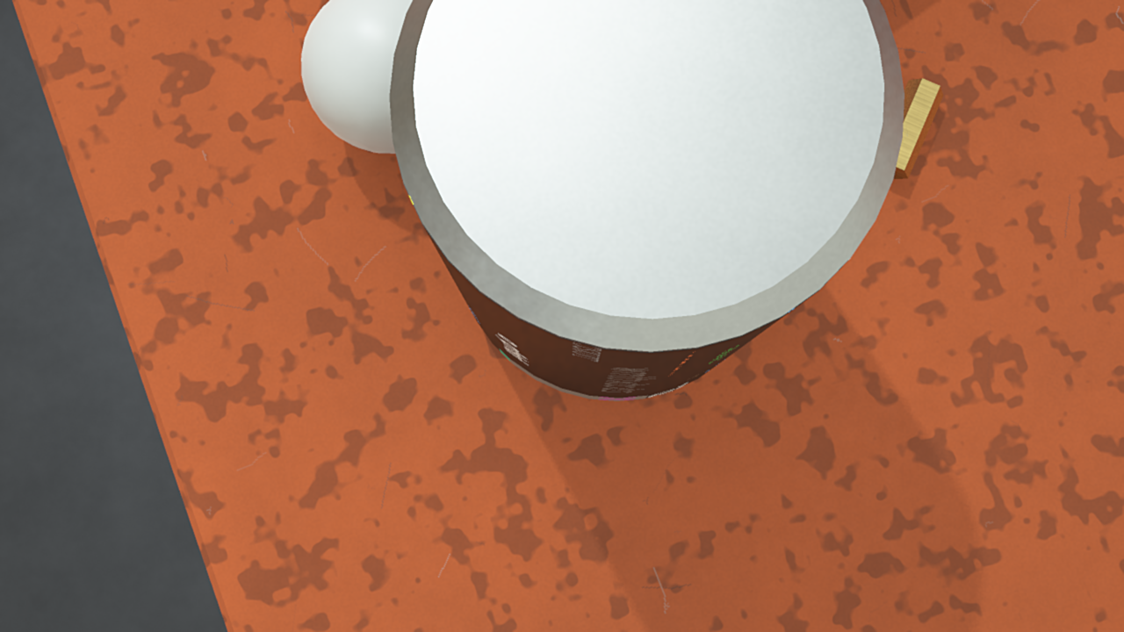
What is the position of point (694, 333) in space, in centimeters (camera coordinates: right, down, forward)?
(1.8, 0.2, 15.4)

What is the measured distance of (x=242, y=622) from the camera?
25.3 centimetres

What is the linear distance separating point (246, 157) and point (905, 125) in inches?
6.17

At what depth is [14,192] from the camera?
114.4 centimetres

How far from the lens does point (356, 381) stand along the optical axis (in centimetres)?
26.1

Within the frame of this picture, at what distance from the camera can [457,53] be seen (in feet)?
0.517

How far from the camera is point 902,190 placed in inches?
10.53

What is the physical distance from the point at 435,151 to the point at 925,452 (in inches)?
6.09

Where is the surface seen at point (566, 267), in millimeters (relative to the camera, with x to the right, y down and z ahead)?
(1, -7, 153)

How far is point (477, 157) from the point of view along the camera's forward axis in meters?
0.155

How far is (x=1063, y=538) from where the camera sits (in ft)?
0.839

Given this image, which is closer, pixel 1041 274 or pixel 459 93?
pixel 459 93

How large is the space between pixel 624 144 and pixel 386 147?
0.105 metres

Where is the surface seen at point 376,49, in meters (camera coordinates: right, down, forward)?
(-0.039, -0.056, 0.233)

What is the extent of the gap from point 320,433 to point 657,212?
133 mm

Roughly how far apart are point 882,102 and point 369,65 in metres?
0.117

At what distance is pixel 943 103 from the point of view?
27.1 cm

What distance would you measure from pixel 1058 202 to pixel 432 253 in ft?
0.491

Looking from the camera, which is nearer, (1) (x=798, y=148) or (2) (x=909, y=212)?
(1) (x=798, y=148)

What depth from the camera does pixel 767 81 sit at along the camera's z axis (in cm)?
15.7
